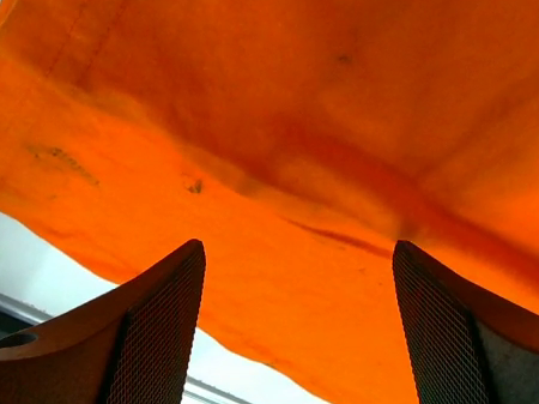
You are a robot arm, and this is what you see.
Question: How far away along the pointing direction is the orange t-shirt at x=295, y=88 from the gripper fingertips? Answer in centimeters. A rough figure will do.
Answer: I'd say 3 centimeters.

